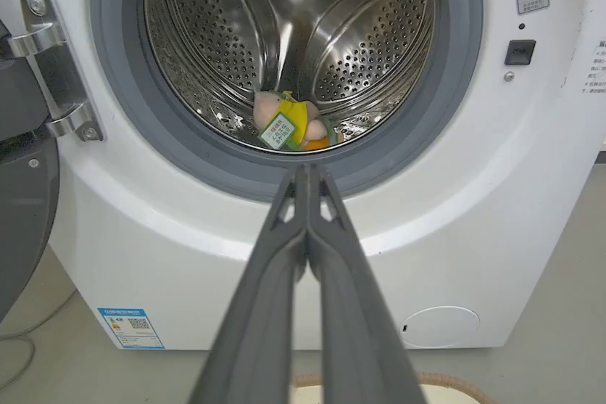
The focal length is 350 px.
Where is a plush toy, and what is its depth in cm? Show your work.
Position in the image: (291, 124)
Edges: (254, 120), (324, 120)
Size in the image = 324 − 254 = 70 px
Physical size ≈ 10.4 cm
Distance from the camera = focal length × physical size ÷ size in the image = 350 × 10.4 ÷ 70 = 52.0 cm
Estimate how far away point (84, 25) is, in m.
0.304
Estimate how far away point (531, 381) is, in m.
0.519
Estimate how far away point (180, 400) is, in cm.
52.2
